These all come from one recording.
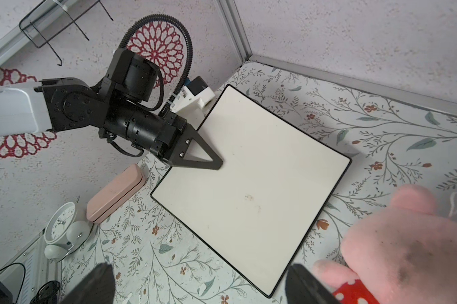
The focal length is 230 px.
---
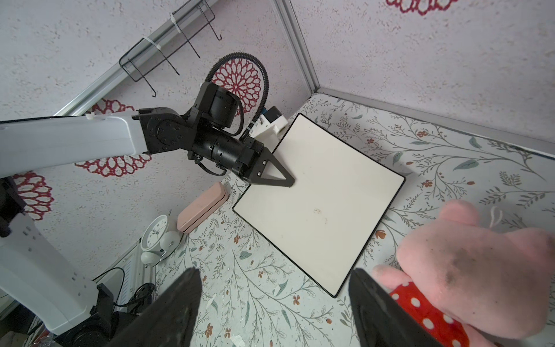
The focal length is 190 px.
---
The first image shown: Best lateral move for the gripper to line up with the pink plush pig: right.
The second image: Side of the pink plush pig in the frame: right.
